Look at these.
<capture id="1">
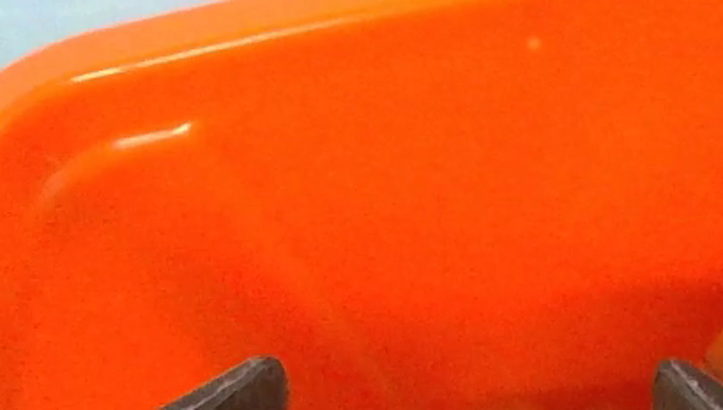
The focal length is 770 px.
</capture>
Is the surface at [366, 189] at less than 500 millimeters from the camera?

yes

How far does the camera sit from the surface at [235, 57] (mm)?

196 millimeters

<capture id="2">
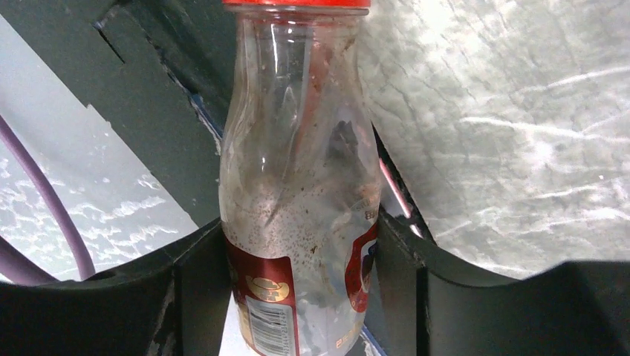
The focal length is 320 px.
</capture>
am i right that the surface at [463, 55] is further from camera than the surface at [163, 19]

no

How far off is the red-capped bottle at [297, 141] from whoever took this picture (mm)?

95 millimeters

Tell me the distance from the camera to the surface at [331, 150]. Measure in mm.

99 millimeters

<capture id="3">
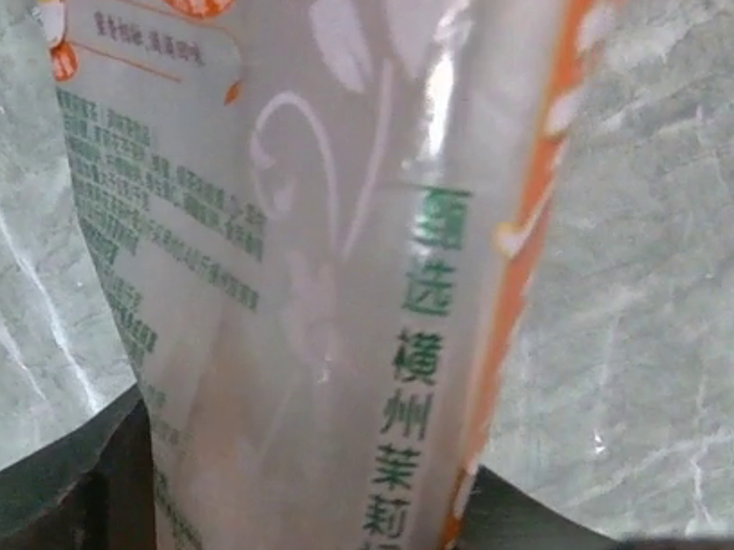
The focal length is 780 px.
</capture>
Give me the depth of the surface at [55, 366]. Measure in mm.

156 millimeters

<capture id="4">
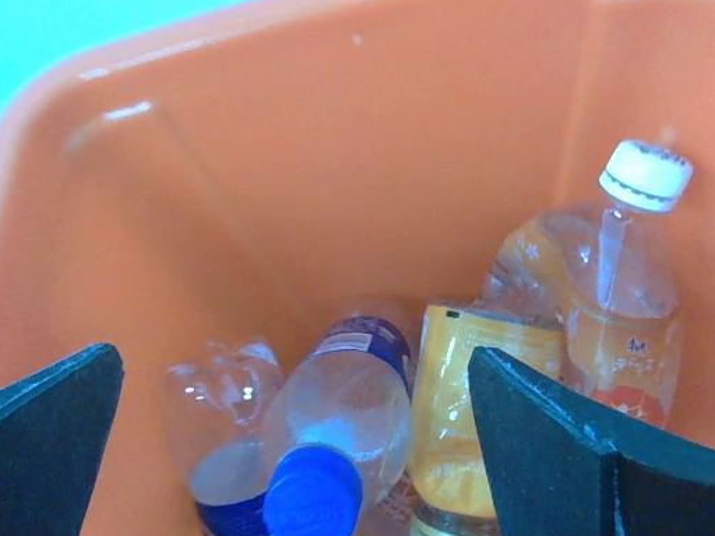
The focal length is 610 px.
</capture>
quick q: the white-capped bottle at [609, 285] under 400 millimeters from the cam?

yes

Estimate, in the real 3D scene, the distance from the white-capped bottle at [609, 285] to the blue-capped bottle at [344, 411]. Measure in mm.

120 millimeters

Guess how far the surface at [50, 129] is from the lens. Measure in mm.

235 millimeters

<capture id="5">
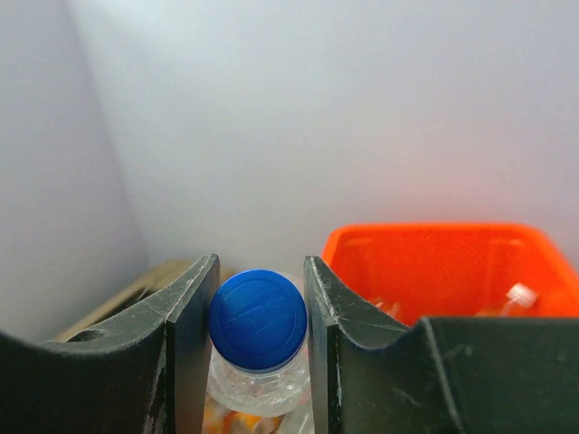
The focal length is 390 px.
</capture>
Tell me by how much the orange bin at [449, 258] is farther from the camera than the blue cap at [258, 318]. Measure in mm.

492 millimeters

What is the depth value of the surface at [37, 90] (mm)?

777 millimeters

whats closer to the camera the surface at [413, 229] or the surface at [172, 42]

the surface at [413, 229]

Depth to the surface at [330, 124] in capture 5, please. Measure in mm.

693 millimeters

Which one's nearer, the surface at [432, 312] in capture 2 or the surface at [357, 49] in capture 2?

the surface at [432, 312] in capture 2

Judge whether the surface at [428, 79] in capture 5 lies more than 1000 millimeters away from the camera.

no

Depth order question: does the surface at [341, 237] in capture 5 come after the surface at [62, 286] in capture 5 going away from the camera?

no

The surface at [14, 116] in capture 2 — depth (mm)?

186 millimeters

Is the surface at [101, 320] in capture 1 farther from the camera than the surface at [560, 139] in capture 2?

yes

